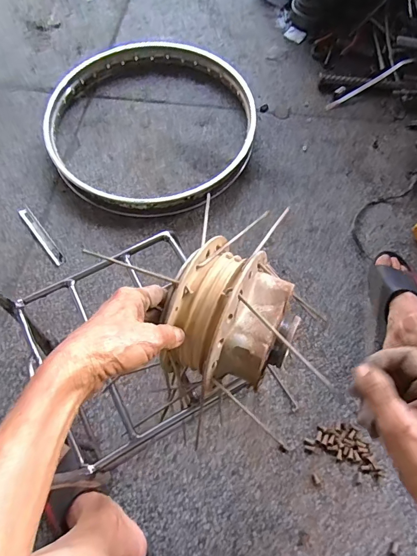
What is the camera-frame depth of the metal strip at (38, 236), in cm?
78.2
